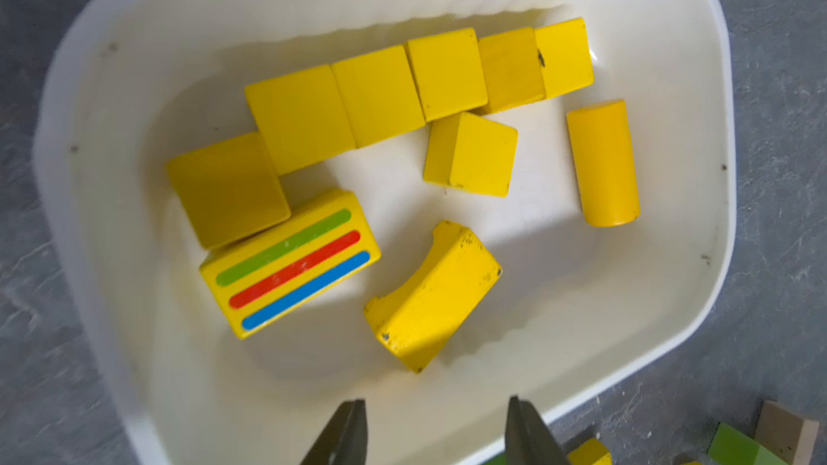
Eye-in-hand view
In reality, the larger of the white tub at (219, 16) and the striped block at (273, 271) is the white tub.
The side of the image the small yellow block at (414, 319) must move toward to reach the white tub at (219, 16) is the left.
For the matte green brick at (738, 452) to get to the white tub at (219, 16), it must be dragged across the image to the left.
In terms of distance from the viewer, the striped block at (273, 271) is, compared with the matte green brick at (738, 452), closer.
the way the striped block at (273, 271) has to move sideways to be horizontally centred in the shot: right.
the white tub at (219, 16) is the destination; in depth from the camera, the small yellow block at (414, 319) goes closer
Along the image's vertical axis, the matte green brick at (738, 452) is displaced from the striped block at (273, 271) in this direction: down.
